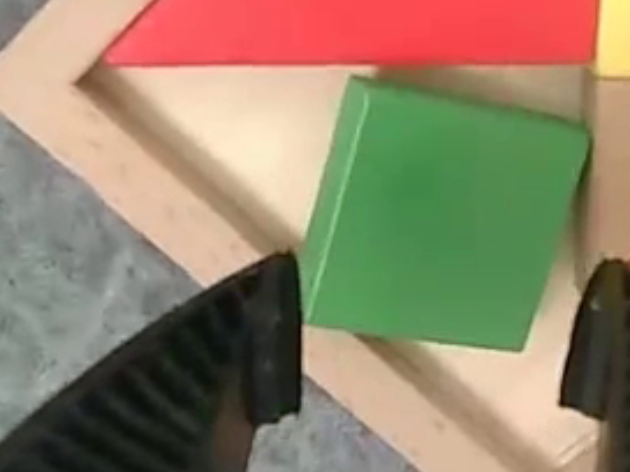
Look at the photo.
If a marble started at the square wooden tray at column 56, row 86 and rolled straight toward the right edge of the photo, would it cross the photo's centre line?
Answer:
Yes
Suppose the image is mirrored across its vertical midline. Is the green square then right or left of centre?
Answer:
Left
